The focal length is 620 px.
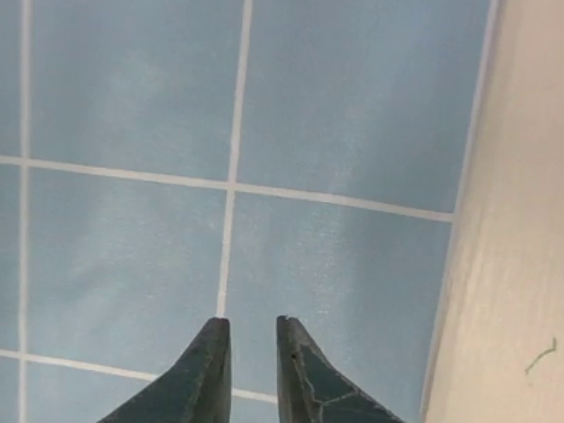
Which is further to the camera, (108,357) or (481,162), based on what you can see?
(108,357)

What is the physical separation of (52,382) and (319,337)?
114 millimetres

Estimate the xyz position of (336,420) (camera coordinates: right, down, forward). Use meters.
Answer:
(0.007, 0.029, 0.083)

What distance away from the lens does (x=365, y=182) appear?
8.91 inches

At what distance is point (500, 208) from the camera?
8.79 inches

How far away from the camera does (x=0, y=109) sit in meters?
0.236

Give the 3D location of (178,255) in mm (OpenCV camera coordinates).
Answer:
(-40, 17, 238)

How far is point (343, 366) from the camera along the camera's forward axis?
0.781 ft

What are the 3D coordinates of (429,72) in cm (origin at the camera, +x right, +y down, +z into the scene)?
(5.0, -4.7, 21.8)

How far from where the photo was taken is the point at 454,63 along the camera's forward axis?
0.712ft

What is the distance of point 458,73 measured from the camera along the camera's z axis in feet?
0.713

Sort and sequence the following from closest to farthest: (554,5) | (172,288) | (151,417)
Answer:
(151,417), (554,5), (172,288)

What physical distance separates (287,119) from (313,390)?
0.144 meters

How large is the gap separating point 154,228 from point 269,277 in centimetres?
4.8

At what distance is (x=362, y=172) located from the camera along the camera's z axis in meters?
0.226

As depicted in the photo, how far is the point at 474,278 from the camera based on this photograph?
228mm

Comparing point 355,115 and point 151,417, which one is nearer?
point 151,417

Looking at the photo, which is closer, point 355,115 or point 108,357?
point 355,115

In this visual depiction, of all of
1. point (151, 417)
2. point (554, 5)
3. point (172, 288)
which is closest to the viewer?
point (151, 417)

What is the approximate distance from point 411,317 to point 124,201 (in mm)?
117

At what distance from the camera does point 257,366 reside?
0.792ft

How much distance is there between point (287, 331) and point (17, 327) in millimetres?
167

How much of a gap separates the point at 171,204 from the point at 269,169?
40mm
